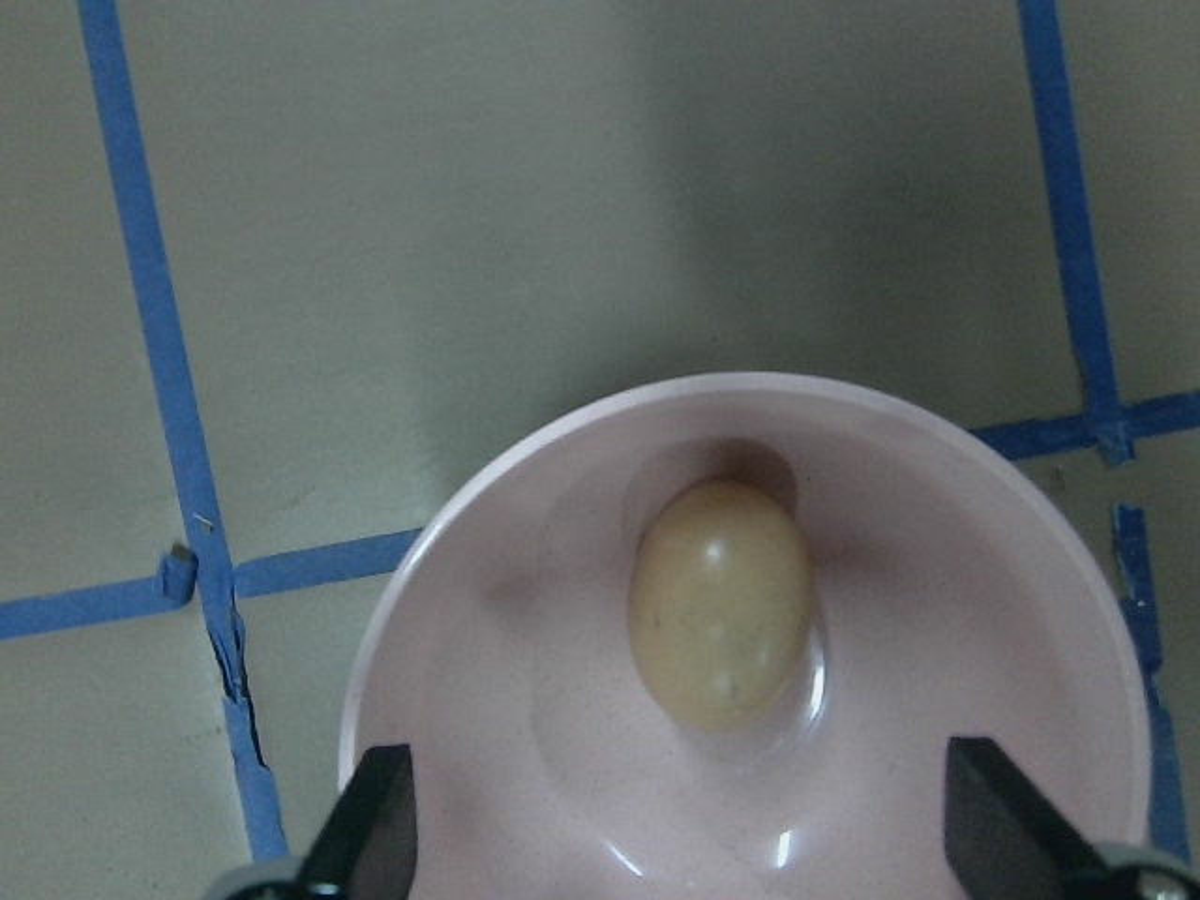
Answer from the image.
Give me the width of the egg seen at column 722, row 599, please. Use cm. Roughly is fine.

4

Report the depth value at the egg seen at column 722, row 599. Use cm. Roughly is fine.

19

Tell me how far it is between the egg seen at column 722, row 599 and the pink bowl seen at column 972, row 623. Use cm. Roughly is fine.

5

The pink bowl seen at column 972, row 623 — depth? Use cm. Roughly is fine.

19

